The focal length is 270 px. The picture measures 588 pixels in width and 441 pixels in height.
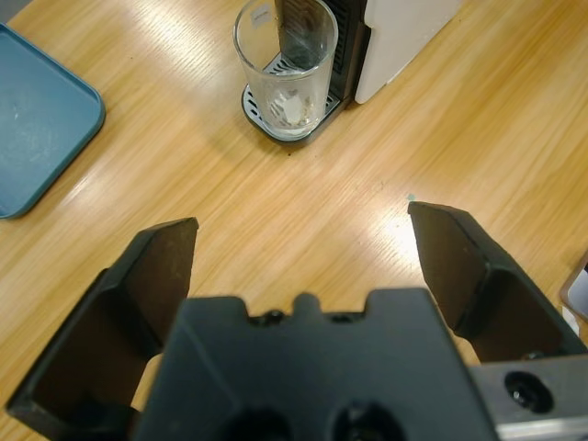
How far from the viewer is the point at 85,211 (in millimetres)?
281

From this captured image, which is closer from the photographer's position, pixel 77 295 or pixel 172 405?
pixel 172 405

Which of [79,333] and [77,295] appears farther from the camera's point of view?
[77,295]

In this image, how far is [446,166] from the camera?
28.6 centimetres

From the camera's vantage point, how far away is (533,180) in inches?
11.13

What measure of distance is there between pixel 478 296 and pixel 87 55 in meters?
0.444

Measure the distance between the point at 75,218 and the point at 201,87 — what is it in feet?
0.631

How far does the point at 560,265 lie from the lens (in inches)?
10.57

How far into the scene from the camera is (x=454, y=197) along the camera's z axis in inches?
11.04

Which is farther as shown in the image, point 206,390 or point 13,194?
point 13,194

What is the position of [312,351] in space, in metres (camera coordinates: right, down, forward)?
(0.002, 0.020, 0.048)

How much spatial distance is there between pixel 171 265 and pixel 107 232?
231mm

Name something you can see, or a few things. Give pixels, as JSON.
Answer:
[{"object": "glass", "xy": [287, 69]}]

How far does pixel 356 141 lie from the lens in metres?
0.291

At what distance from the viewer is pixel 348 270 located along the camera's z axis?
270 mm

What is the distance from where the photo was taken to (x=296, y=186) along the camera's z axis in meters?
0.284

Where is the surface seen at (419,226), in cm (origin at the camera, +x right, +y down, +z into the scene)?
(5.0, -0.5, 11.4)

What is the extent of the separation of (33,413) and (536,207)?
0.379 meters
